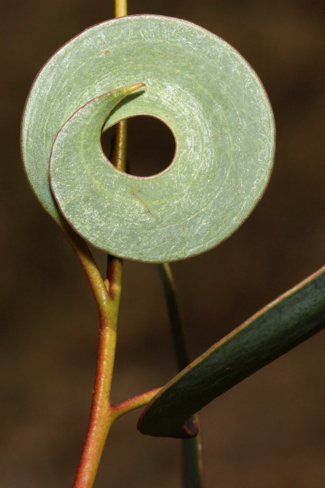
distance from camera to the curled leaf tip at (171, 97)?

Around 148 millimetres.

From this photo, how wide is the curled leaf tip at (171, 97)?

Around 42 millimetres.

